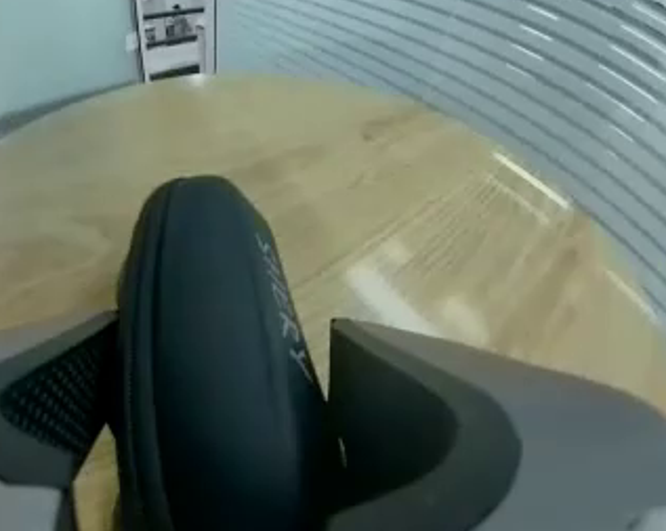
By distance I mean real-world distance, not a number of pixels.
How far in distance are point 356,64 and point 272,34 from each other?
8.47 inches

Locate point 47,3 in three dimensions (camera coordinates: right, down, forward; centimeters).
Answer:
(-86.5, -80.0, 48.9)

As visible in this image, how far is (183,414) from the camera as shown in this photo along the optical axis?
67 millimetres

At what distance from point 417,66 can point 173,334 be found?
1.392ft

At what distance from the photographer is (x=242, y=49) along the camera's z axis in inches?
22.77

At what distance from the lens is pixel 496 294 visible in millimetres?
209

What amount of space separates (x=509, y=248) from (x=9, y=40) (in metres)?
1.356

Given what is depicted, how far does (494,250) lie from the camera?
0.231 m

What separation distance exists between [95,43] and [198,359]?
125.8cm

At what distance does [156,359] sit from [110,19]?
49.09 inches

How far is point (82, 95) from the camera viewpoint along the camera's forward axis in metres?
0.814

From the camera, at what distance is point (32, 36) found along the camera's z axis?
0.535 m

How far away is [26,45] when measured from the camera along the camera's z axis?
540 millimetres

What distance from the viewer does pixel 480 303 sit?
0.666ft

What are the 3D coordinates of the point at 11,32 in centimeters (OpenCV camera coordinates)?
(-100.1, -70.3, 47.4)

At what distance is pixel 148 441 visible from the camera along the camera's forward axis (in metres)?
0.063

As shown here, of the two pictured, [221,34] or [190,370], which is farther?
[221,34]

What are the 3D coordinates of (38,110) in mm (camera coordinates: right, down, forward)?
(-1069, -524, 735)

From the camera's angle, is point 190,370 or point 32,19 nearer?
point 190,370
